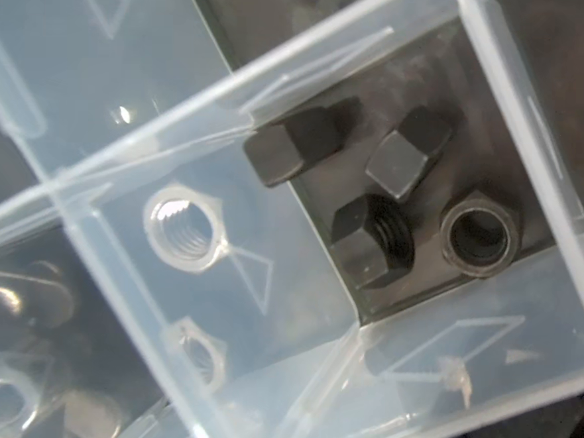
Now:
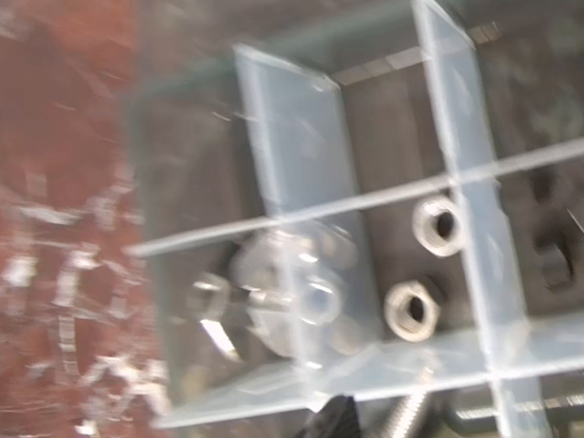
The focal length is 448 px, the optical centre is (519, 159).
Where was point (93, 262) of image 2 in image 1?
out of view
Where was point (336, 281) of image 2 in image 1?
[17, 364]
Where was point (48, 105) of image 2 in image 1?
out of view
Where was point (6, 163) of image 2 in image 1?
out of view
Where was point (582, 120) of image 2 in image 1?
hidden
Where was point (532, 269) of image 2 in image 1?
[354, 253]
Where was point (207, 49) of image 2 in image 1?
out of view
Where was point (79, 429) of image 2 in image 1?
out of view
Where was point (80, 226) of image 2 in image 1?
out of view
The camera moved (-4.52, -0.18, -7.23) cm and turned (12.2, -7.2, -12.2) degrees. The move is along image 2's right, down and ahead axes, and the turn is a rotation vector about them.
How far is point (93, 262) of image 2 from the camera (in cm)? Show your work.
Same point in image 1: out of view, so can't triangulate
Estimated depth ~ 26.3 cm
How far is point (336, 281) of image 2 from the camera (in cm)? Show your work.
Same point in image 1: (17, 364)
Lens distortion: small, but non-square pixels can throw off triangulation
Estimated depth ~ 19.1 cm
